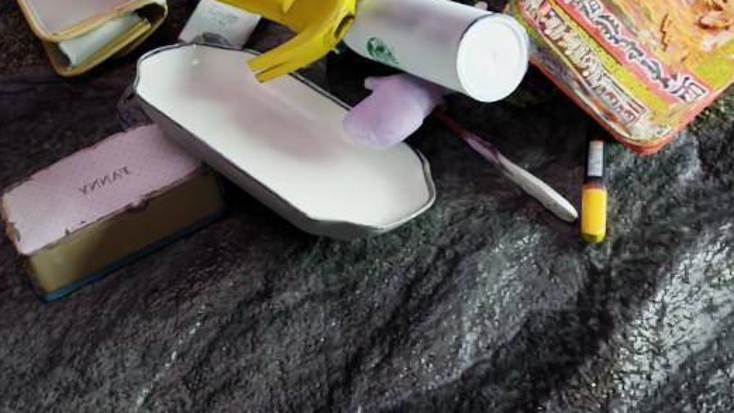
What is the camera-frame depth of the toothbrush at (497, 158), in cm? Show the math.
Opposite edges: (435, 109), (577, 220)
Actual span parallel to the image plane ≈ 14.4 cm
Span in the image = √((577 - 435)² + (220 - 109)²) = 180 px
Focal length ≈ 1290 px
Depth = focal length × actual span / span in the image = 1290 × 14.4 / 180 = 103.2 cm
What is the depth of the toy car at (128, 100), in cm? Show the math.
Opposite edges: (117, 122), (222, 35)
Actual span parallel to the image plane ≈ 11.9 cm
Span in the image = √((222 - 117)² + (122 - 35)²) = 136 px
Depth = focal length × actual span / span in the image = 1290 × 11.9 / 136 = 112.9 cm
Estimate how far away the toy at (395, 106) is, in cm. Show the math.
Opposite edges: (412, 75), (372, 147)
Actual span parallel to the image plane ≈ 6.6 cm
Span in the image = √((412 - 372)² + (147 - 75)²) = 82 px
Depth = focal length × actual span / span in the image = 1290 × 6.6 / 82 = 103.8 cm
